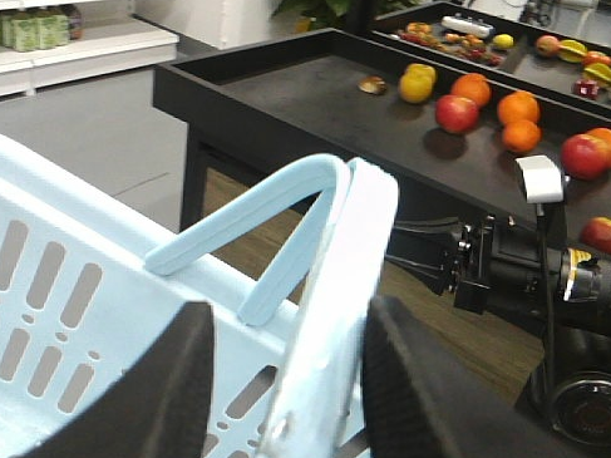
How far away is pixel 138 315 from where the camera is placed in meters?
0.267

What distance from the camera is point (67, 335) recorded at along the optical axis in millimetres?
288

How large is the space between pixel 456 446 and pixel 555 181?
41.1 centimetres

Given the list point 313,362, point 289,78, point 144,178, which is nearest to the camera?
point 313,362

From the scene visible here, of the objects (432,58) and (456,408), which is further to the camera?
(432,58)

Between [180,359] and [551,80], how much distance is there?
202.2cm

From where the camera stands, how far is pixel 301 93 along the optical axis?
147.1 cm

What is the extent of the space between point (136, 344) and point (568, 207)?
108.1cm

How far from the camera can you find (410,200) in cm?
104.5

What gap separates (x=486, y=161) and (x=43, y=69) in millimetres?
2187

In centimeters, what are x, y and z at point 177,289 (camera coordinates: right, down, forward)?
(-5.2, 2.4, 25.4)

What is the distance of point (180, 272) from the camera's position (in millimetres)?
252

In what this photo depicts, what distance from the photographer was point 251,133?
1.187 m

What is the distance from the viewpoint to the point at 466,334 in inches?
34.81

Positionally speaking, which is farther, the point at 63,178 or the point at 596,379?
the point at 596,379

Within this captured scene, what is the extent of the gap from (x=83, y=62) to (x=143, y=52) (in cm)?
36.1

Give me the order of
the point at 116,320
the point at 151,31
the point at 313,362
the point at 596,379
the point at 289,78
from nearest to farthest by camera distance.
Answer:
the point at 313,362
the point at 116,320
the point at 596,379
the point at 289,78
the point at 151,31

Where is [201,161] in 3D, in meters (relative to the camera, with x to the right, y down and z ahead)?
(-0.234, -0.152, 1.384)

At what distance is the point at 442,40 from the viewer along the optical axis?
211.0 cm

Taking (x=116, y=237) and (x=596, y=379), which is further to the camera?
(x=596, y=379)

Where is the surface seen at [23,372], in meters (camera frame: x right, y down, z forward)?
(-0.138, 0.069, 0.308)

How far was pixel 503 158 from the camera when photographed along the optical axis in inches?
53.04

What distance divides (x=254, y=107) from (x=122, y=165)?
1356mm
